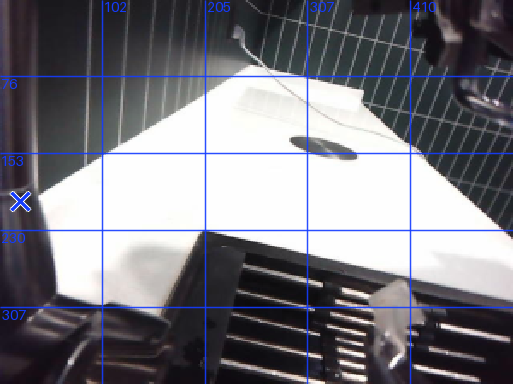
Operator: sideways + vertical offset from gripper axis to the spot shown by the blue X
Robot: Left: 80 mm / up: 12 mm.
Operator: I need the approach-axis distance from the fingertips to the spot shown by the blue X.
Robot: About 50 mm.
